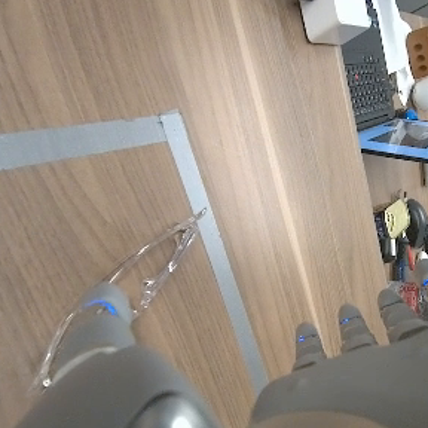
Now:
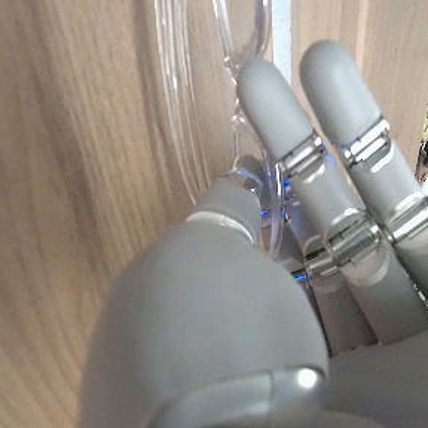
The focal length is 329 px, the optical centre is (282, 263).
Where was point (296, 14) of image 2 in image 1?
[222, 224]
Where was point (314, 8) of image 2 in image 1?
[236, 213]
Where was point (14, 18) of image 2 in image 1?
[11, 330]
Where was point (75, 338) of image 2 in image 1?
out of view
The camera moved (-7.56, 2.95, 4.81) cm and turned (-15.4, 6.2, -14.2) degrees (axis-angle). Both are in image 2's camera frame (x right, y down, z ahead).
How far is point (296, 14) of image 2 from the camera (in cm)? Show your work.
In image 1: (222, 224)
Lens distortion: small, but non-square pixels can throw off triangulation
Estimated depth ≈ 22.2 cm
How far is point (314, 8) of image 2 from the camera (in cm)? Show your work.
In image 1: (236, 213)
Lens distortion: small, but non-square pixels can throw off triangulation
Estimated depth ≈ 23.1 cm
